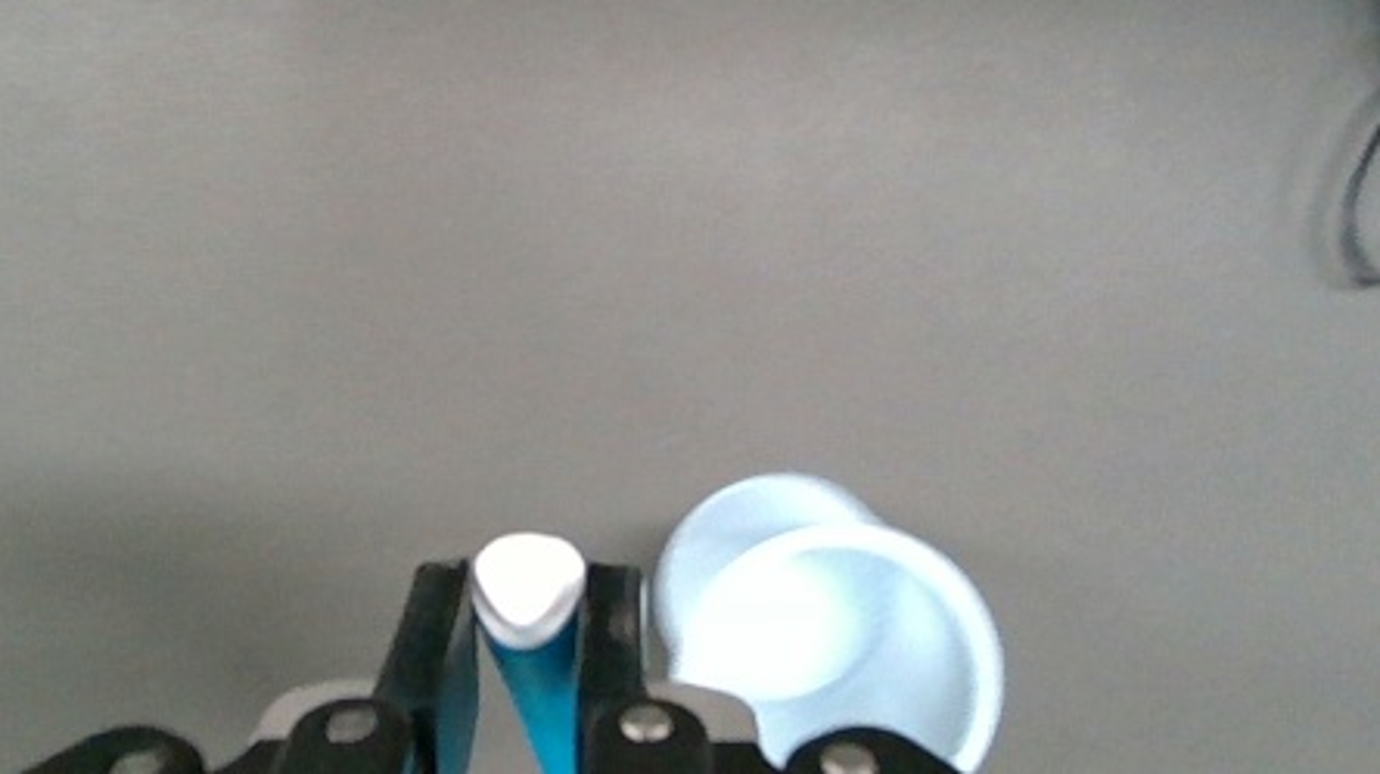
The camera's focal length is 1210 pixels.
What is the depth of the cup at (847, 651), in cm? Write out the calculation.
True span: about 12.4 cm
Edge pixels: (673, 537), (991, 745)
Apparent span = sqrt((991 - 673)^2 + (745 - 537)^2) = 380 px
Distance = focal length * true span / apparent span = 1210 * 12.4 / 380 = 39.5 cm
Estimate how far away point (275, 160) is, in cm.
42.6
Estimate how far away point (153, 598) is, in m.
0.426
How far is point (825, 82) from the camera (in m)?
0.430
